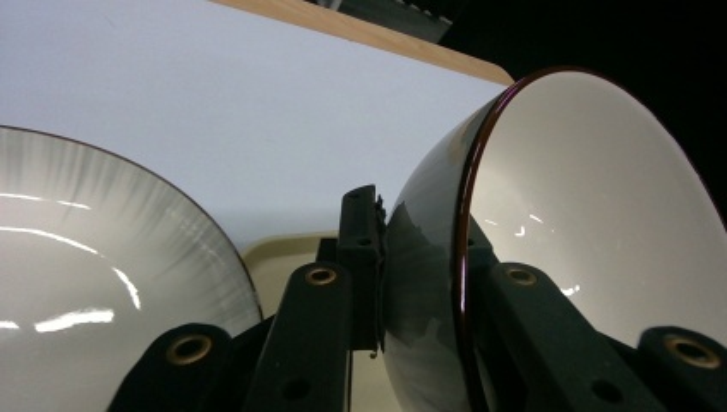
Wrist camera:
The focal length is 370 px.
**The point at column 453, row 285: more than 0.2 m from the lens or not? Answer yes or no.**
No.

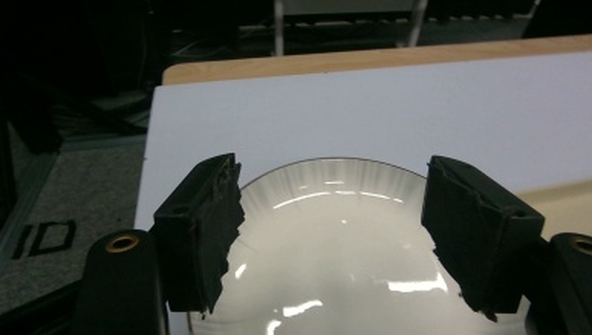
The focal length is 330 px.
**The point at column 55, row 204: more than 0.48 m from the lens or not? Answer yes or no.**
Yes.

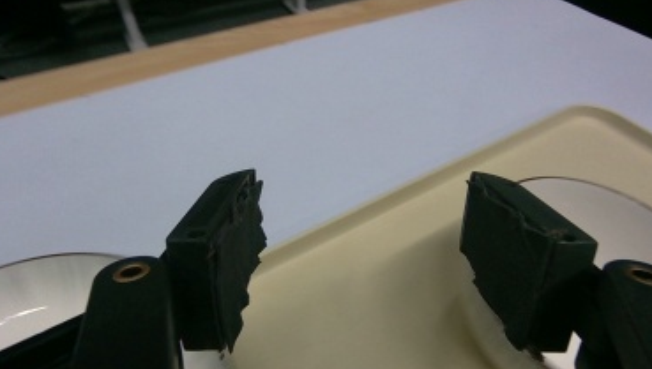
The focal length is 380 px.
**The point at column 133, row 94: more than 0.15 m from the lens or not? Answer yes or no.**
Yes.

